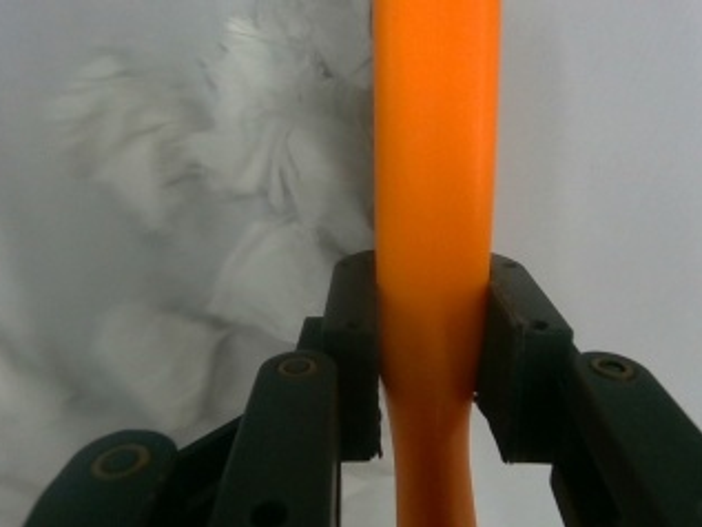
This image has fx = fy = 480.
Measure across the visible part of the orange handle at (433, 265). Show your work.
Real size ~ 2.0 cm
Edge pixels: (377, 265), (488, 265)
Apparent size = 488 - 377 = 111 px
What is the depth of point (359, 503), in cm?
16.4
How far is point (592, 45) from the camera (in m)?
0.159
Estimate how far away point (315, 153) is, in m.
0.148
